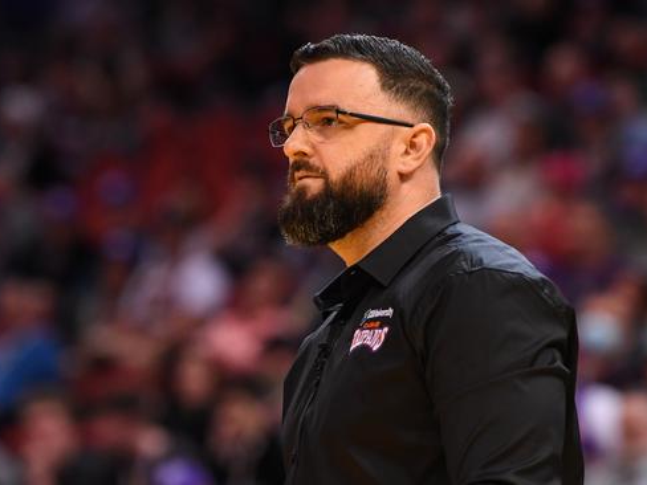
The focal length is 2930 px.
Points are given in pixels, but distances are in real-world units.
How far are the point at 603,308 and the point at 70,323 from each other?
6.66m

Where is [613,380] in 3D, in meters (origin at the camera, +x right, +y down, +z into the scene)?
(1.27, 0.61, 12.89)

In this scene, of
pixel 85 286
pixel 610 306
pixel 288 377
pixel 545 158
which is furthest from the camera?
pixel 85 286

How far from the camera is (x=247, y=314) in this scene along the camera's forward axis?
54.1ft

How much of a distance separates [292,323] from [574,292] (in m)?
2.06

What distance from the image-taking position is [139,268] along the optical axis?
19439 millimetres

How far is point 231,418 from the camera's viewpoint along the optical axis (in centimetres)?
1363

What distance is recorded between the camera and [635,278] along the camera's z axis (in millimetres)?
13858

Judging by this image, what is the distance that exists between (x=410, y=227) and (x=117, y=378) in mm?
12150

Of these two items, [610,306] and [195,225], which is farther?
[195,225]

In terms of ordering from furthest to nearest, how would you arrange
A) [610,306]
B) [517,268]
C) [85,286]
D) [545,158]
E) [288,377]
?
[85,286], [545,158], [610,306], [288,377], [517,268]

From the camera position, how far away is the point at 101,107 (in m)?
23.3

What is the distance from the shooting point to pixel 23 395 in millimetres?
17377

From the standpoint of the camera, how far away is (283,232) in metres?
4.94

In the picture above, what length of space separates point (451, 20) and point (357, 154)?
1599 cm

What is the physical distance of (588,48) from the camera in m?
18.7

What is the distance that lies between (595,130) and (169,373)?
127 inches

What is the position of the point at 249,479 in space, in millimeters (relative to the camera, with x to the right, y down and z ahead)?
(-337, 1084, 13414)

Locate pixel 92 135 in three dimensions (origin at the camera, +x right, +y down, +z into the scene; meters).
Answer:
(-1.83, -0.84, 23.16)

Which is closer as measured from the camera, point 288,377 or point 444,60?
point 288,377

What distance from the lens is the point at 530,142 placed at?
673 inches

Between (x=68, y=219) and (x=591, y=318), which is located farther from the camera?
(x=68, y=219)

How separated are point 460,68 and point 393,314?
1521 centimetres
